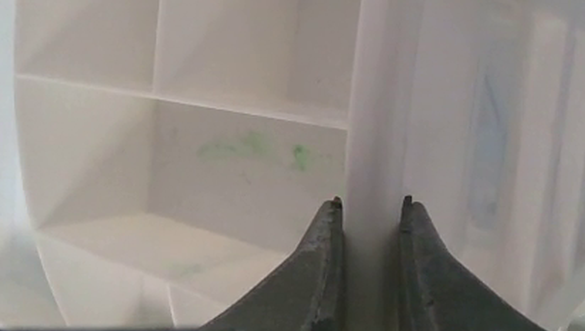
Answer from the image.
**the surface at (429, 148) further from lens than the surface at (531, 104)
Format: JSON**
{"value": false}

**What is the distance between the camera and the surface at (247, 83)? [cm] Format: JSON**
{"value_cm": 21.9}

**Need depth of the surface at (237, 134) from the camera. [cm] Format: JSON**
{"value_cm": 24.5}

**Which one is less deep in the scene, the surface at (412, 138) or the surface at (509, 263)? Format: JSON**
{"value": "surface at (412, 138)"}

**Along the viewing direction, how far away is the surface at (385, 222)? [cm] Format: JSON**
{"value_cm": 13.0}

